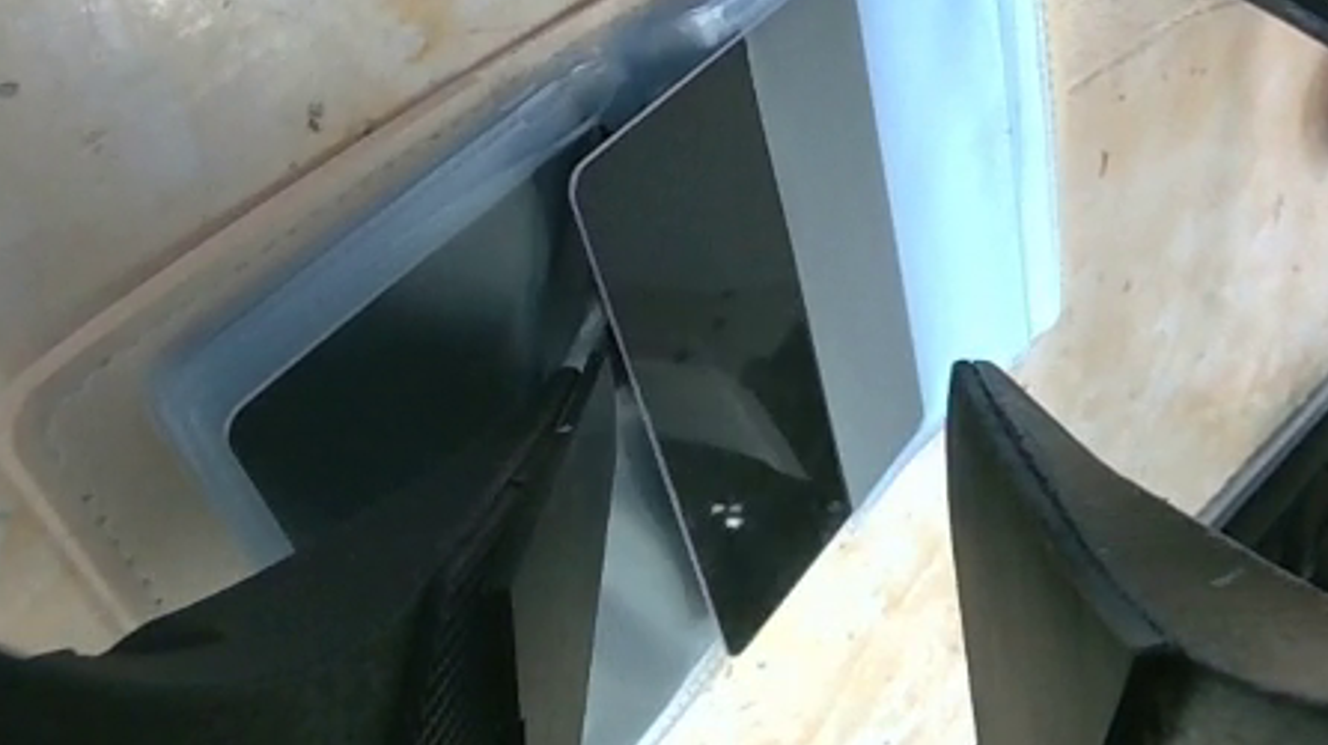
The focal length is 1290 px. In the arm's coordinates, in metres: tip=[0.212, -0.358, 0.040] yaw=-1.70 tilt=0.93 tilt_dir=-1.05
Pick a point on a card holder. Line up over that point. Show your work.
Card holder: pixel (960, 81)
Where the gripper would land: (653, 340)
Gap right in the image: about 0.067 m
Gap up in the image: about 0.020 m
Image right, in the arm's axes = (cos(yaw), sin(yaw)) = (cos(-1.70), sin(-1.70)) = (-0.129, -0.992)
Image up, in the arm's axes = (-sin(yaw), cos(yaw)) = (0.992, -0.129)
Move = gap right * image right + gap up * image up = 0.067 * (-0.129, -0.992) + 0.020 * (0.992, -0.129) = (0.011, -0.069) m
New position = tip + move = (0.212, -0.358) + (0.011, -0.069) = (0.223, -0.427) m
Length of the move = sqrt(0.011^2 + (-0.069)^2) = 0.070 m
Lined up to begin with (within 0.02 m)? 0.070 >= 0.02, so no
